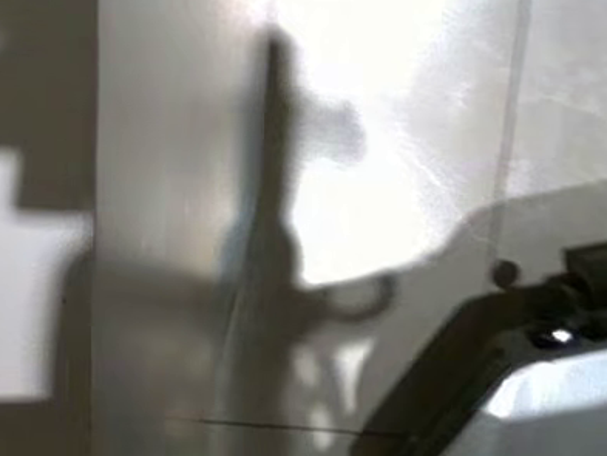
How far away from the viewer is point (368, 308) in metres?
0.95

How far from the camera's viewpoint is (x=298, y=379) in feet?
3.17

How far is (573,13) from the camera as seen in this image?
35.16 inches

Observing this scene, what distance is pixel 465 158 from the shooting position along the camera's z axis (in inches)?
36.19

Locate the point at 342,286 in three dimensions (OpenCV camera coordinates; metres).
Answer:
(0.033, 0.056, 0.945)

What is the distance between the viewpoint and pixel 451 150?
36.13 inches

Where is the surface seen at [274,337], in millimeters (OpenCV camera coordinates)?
(-31, 105, 956)

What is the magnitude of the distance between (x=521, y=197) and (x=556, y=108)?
82 mm

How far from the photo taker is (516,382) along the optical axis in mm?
692

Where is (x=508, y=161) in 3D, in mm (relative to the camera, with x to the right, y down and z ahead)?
(181, -58, 921)

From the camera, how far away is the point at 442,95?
2.973 ft

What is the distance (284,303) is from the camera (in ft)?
3.11

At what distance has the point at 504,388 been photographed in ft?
2.28
